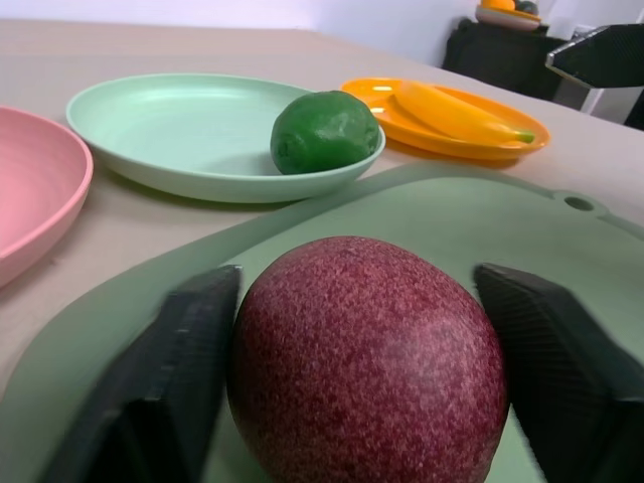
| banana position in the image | (458,113) |
